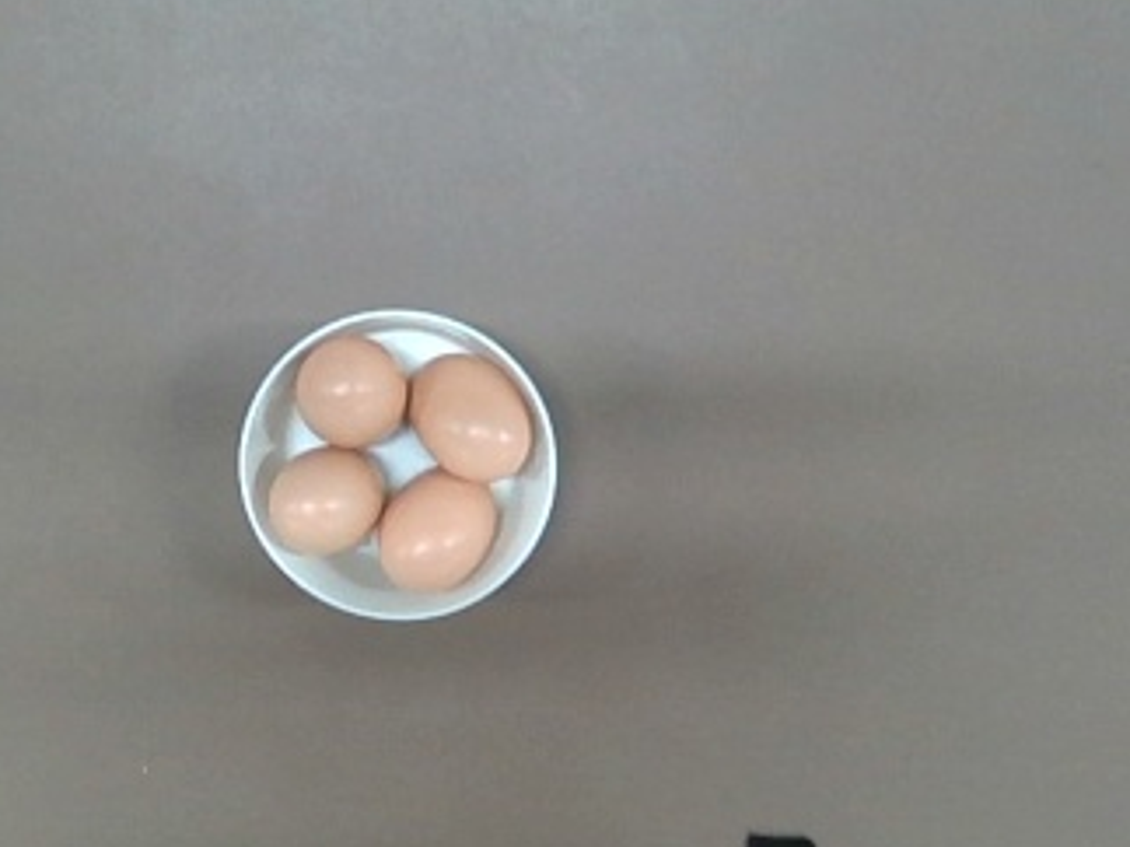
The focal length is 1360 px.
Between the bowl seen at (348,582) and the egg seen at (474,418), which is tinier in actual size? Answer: The egg
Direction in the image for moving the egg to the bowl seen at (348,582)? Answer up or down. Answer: Down
